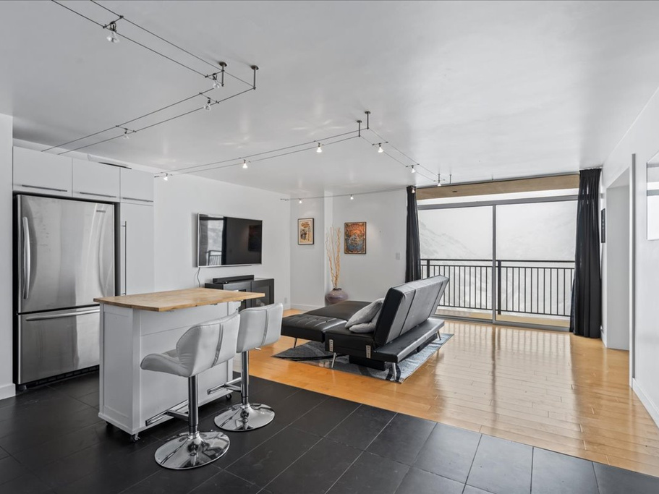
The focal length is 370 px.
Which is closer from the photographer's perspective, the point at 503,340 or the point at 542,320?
the point at 503,340

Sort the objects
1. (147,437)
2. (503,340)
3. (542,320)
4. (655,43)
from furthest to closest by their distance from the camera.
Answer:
(542,320) → (503,340) → (147,437) → (655,43)

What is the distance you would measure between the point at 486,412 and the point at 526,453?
627 millimetres

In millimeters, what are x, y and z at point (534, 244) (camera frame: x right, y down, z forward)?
(3823, -42, 6792)

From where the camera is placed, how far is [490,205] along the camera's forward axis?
6.66 m

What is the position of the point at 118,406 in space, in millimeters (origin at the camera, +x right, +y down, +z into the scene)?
(-1568, 1187, 2717)

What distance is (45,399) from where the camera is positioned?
3363 mm

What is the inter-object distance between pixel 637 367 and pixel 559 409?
985 millimetres

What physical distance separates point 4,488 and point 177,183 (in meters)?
4.40

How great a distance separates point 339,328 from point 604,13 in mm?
3472

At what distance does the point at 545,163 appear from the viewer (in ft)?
17.2

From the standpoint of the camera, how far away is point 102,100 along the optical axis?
3.04 metres

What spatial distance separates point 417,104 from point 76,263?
152 inches

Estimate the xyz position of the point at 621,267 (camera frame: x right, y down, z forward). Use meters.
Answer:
(3.91, 0.28, 4.90)

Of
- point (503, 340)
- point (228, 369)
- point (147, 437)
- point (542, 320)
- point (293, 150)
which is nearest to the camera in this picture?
point (147, 437)

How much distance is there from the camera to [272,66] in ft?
8.11

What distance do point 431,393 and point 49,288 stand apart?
3954mm

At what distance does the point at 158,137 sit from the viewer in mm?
4045

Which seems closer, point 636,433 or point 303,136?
point 636,433

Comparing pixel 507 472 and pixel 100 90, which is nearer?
pixel 507 472

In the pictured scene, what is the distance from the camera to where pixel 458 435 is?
2659 millimetres

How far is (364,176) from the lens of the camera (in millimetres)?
6147

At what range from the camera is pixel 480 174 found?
5977 mm
